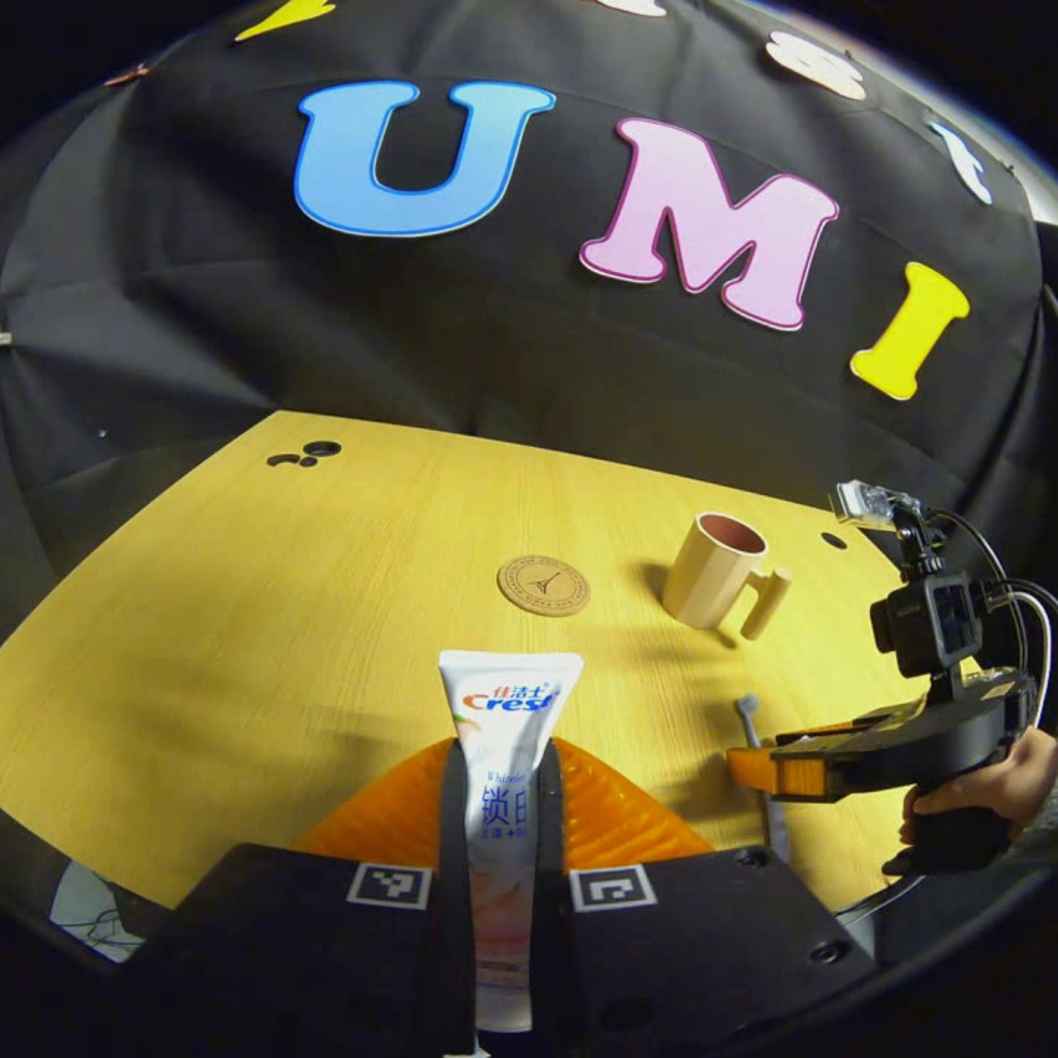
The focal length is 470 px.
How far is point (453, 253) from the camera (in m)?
0.503
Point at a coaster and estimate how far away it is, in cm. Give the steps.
Pixel: (545, 585)
Endpoints: (500, 585), (588, 585)
Apparent span = 588 − 500 = 88 px
True span ≈ 9.4 cm
Distance from the camera = focal length × true span / apparent span = 470 × 9.4 / 88 = 50.2 cm
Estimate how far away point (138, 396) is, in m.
0.544
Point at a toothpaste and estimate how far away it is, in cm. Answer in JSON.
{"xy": [506, 688], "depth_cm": 12.4}
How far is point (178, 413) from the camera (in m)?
0.604
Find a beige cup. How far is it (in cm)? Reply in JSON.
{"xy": [716, 567], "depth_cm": 39.4}
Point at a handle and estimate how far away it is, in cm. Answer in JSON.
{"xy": [775, 582], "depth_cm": 35.3}
